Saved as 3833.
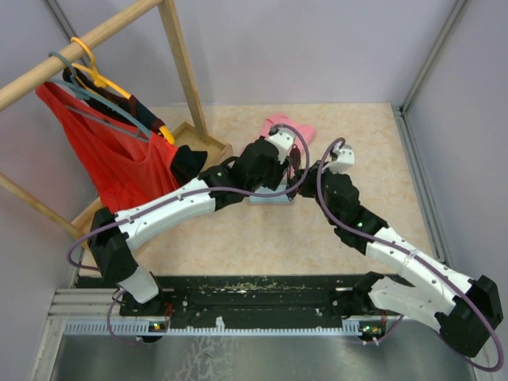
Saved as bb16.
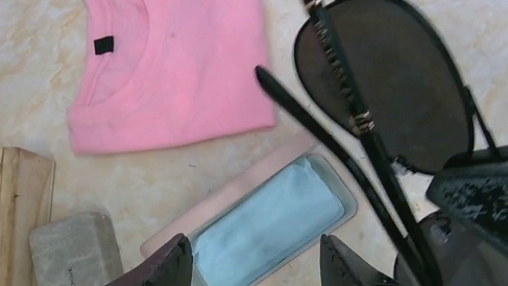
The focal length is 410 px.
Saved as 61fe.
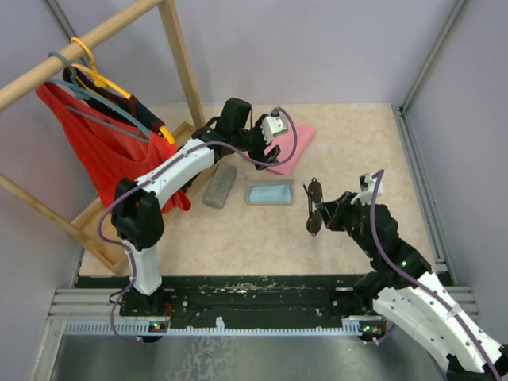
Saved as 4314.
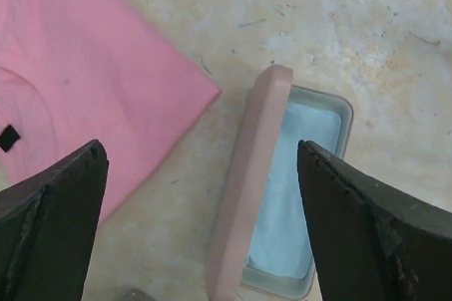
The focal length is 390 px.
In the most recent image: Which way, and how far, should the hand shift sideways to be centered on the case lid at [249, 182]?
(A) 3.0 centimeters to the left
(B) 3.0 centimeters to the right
B

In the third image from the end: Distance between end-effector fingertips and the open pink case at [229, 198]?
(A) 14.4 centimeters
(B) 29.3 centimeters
A

